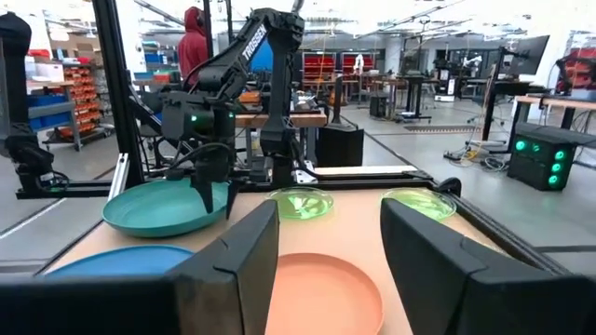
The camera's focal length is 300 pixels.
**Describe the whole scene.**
Several colourful plates are spread over a pale tabletop, with a black robot arm reaching down at the left and dark gripper fingers in the foreground. Behind is a large workshop-like room with desks, shelves, equipment and a grey floor.

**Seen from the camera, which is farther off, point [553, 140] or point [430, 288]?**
Point [553, 140].

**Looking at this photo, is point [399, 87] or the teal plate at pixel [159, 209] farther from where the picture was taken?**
Point [399, 87].

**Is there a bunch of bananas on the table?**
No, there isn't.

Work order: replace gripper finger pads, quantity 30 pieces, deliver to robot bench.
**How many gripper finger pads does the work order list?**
The work order lists 30 pieces.

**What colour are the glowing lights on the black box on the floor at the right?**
The lights are green.

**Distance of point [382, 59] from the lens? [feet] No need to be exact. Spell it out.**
Sixteen feet.

